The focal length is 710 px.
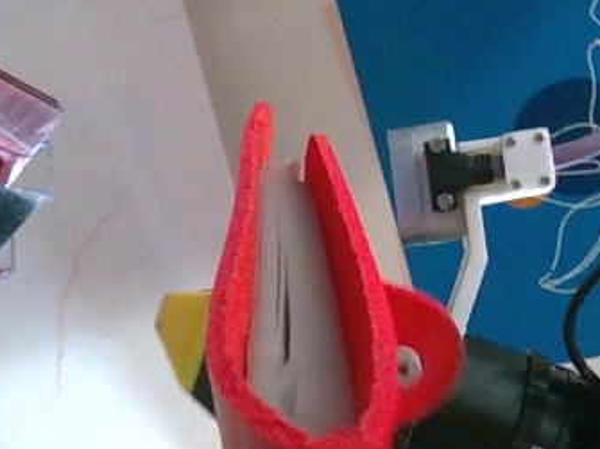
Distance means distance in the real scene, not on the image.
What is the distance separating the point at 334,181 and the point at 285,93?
0.683 metres

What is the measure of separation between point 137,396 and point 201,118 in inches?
11.63

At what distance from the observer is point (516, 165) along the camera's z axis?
233 millimetres

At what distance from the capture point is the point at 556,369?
0.235 metres

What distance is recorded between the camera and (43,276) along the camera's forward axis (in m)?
0.396

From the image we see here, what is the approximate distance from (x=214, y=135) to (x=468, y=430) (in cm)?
49.5

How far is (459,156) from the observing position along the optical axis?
235 mm

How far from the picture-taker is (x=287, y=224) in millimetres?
84

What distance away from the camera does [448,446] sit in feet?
0.721

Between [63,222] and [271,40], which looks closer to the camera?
[63,222]

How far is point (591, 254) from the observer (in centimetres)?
67.5

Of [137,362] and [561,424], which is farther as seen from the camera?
[137,362]

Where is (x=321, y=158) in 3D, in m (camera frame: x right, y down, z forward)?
(0.003, -0.008, 0.090)

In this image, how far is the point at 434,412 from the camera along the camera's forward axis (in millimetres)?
220

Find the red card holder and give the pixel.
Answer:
(307,428)

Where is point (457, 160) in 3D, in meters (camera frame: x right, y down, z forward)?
(0.052, -0.021, 0.235)

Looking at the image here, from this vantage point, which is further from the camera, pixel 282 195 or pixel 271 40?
pixel 271 40

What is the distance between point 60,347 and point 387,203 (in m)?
0.415
